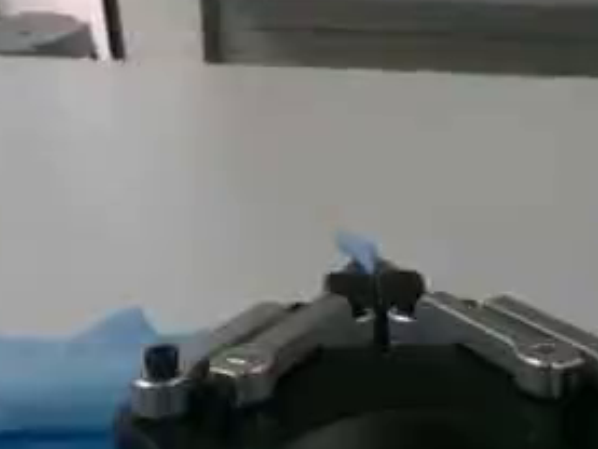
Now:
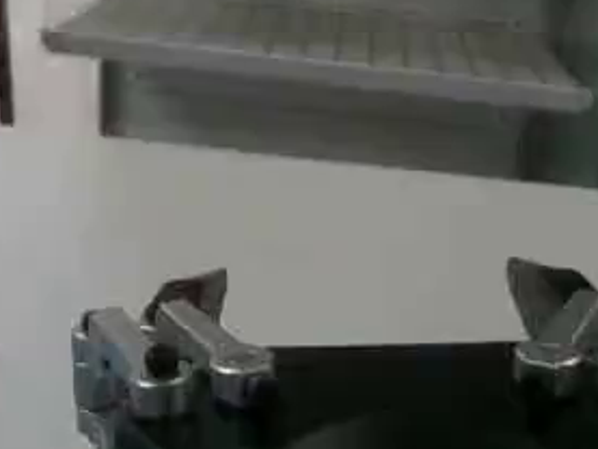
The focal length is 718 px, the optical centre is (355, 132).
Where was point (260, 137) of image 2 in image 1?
[369, 66]
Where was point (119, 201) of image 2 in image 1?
[261, 132]
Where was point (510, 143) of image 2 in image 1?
out of view
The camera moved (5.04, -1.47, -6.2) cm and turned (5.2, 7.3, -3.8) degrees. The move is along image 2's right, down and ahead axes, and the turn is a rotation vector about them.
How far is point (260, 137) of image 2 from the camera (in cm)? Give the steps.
Match in image 1: (369, 66)
Lens distortion: small
Corrected for the turn = (369, 66) rotated by (-5.2, -7.3, 3.8) degrees = (280, 129)
Parallax in x = 280 - 260 = 20 px
Pixels from centre = 280 - 355 = -75 px
Depth = (focal length * move right - pixels from centre * move ahead) / parallax = (718 * 5.04 - (-75) * (-6.2)) / 20 = (3618.72 - 465) / 20 = 3153.72 / 20 = 157.7 cm
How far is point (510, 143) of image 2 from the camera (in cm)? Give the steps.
Match in image 1: out of view, so can't triangulate
Estimated depth: about 154.4 cm
